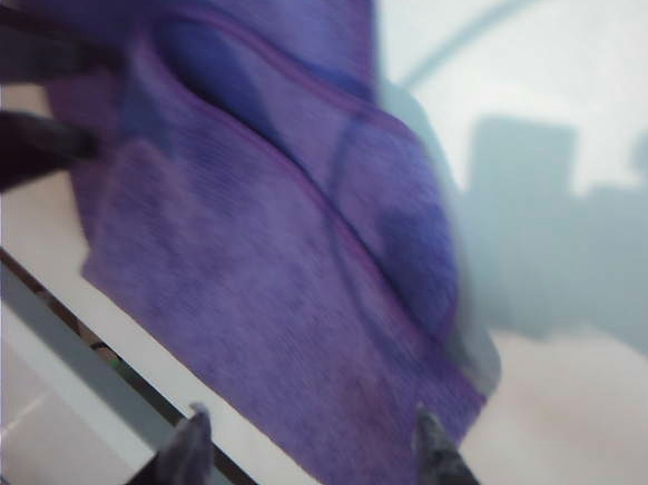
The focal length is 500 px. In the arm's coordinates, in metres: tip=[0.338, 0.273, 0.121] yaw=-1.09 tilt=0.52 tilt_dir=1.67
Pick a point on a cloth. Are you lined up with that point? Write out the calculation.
Cloth: at (280, 230)
Spot straight below the gripper: (436, 279)
Gap right in the picture ≈ -0.056 m
Gap up in the picture ≈ 0.005 m
Picture right, in the arm's axes = (cos(yaw), sin(yaw)) = (cos(-1.09), sin(-1.09)) = (0.462, -0.887)
Picture up, in the arm's axes = (-sin(yaw), cos(yaw)) = (0.887, 0.462)
Move = gap right × picture right + gap up × picture up = -0.056 × (0.462, -0.887) + 0.005 × (0.887, 0.462) = (-0.021, 0.052) m
Target = tip + move = (0.338, 0.273) + (-0.021, 0.052) = (0.317, 0.325) m
Distance to move = √((-0.021)² + 0.052²) = 0.056 m
Lined up (within 0.02 m)? 0.056 ≥ 0.02, so no
